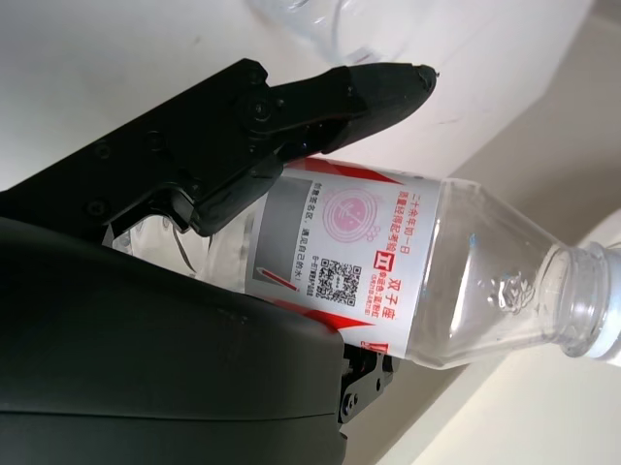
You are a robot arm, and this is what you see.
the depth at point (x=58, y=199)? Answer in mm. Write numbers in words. Sixty-four millimetres.
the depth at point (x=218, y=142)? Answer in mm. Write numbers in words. Seventy-six millimetres.
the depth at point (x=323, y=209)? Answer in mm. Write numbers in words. Ninety-three millimetres.
